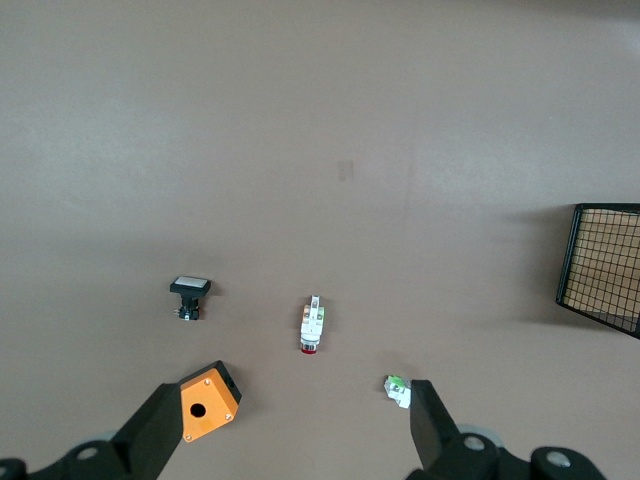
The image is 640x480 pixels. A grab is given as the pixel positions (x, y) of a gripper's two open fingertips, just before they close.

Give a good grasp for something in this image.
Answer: [[165, 287], [218, 297]]

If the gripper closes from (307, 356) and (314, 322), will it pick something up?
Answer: No

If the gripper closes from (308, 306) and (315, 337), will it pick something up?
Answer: No

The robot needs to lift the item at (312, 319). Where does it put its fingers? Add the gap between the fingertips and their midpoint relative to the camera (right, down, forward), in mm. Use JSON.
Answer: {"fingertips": [[295, 320], [328, 324]], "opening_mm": 50, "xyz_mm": [-17, 118, 585]}

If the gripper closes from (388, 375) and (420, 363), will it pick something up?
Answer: No

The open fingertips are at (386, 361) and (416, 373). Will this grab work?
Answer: No

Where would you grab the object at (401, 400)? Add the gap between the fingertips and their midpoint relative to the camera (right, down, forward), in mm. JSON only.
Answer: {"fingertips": [[380, 391], [411, 379]], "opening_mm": 52, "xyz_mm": [112, 219, 599]}

